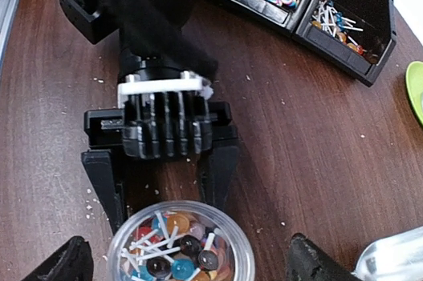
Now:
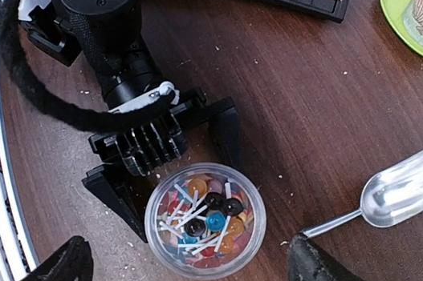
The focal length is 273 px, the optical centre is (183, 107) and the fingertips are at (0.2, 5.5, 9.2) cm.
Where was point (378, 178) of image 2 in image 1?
[377, 245]
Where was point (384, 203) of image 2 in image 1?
[375, 271]
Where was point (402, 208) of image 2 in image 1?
[389, 280]
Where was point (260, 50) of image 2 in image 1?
[289, 92]
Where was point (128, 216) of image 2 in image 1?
[116, 218]
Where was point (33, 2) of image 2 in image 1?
out of view
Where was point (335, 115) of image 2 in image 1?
[346, 175]
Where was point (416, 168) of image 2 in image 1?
[408, 243]
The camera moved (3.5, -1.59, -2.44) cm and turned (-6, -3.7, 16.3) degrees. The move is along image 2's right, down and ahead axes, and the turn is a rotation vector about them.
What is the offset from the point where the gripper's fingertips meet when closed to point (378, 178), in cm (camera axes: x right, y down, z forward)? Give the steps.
Match in image 1: (377, 245)
Lens distortion: too large to triangulate
Depth ≈ 20.7 cm
Right of the camera ≈ 18.5 cm
Down from the camera ≈ 6.8 cm
From the fingertips = (right, down, depth) − fingertips = (18.5, 6.8, 20.7) − (0.2, 5.5, 9.2) = (18.3, 1.3, 11.5) cm
Would closing now pinch that exact spot? no
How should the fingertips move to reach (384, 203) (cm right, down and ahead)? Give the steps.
Match in image 1: (375, 271)
Lens distortion: too large to triangulate
Depth ≈ 21.2 cm
Right of the camera ≈ 20.3 cm
Down from the camera ≈ 9.8 cm
From the fingertips = (right, down, depth) − fingertips = (20.3, 9.8, 21.2) − (0.2, 5.5, 9.2) = (20.1, 4.3, 12.0) cm
Would closing now pinch that exact spot? no
